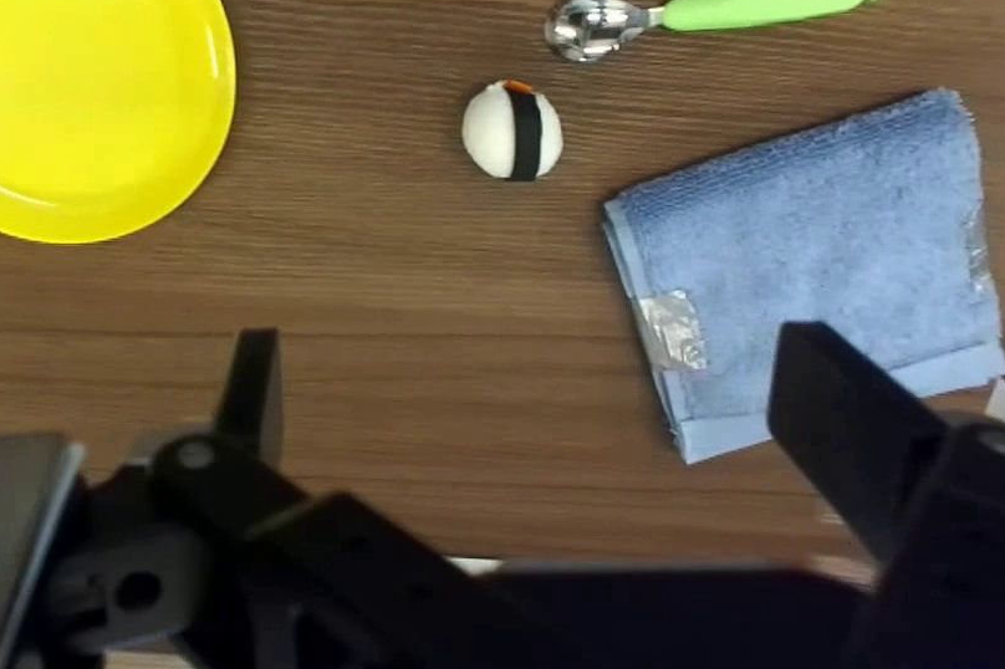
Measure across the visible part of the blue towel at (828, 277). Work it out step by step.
Actual size ≈ 17.7 cm
Endpoints: (639, 336), (984, 229)
Size in the image = √((984 − 639)² + (336 − 229)²) = 361 px
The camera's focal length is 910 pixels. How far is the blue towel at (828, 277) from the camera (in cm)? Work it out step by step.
Depth = focal length × actual size ÷ size in the image = 910 × 17.7 ÷ 361 = 44.6 cm
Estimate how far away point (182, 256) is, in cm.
50.3
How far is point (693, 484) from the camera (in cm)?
55.6
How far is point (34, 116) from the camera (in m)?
0.467
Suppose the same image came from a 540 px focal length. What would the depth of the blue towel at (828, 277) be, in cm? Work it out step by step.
Depth = focal length × actual size ÷ size in the image = 540 × 17.7 ÷ 361 = 26.5 cm
